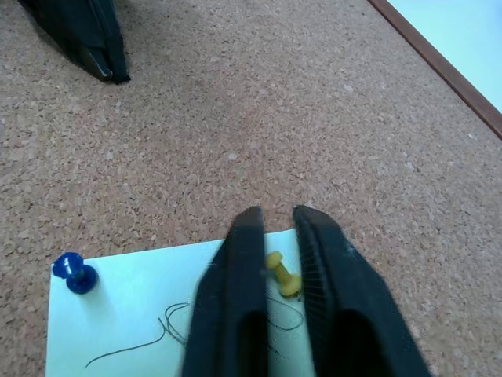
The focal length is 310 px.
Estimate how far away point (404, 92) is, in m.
0.178
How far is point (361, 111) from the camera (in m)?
0.158
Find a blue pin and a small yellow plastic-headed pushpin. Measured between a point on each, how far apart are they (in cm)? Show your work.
Blue pin: pixel (81, 276), depth: about 8.0 cm
Small yellow plastic-headed pushpin: pixel (290, 283), depth: about 9.3 cm
Difference across the image: about 5.7 cm
Depth difference = 9.3 - 8.0 = 1.3 cm
Distance = sqrt(difference across the image^2 + depth difference^2) = sqrt(5.7^2 + 1.3^2) = 5.8 cm
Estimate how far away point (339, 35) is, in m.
0.198
